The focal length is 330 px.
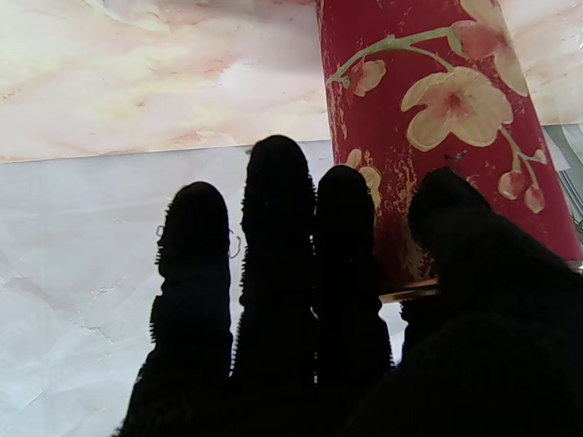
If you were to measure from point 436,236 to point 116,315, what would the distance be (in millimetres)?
296

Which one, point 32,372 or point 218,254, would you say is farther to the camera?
point 32,372

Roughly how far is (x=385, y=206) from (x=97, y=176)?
289 mm

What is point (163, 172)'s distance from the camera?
341 mm

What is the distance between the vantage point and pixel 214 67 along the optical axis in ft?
0.724

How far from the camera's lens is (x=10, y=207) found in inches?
11.47

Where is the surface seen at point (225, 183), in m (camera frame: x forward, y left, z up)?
(0.372, 0.071, 0.038)

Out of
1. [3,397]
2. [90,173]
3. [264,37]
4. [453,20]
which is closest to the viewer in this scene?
[453,20]

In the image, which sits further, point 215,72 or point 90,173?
point 90,173

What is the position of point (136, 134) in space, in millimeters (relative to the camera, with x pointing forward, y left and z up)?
(284, 125, 69)

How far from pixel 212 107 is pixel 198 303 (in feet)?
0.690

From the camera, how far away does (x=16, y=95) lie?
0.212 m

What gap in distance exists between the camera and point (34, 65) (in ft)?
0.624

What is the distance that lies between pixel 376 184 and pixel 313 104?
0.645 feet

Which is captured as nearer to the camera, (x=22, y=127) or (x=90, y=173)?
(x=22, y=127)

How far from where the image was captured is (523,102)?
113 mm

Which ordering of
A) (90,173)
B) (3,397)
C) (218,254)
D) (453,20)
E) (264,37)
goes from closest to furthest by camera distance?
(218,254)
(453,20)
(264,37)
(3,397)
(90,173)

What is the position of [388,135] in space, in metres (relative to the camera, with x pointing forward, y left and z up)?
(0.119, -0.036, 0.031)

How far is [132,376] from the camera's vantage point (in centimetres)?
28.5

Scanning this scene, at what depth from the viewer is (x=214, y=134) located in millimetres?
311

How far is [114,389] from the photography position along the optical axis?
278mm

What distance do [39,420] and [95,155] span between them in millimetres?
206

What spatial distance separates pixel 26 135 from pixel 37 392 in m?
0.188
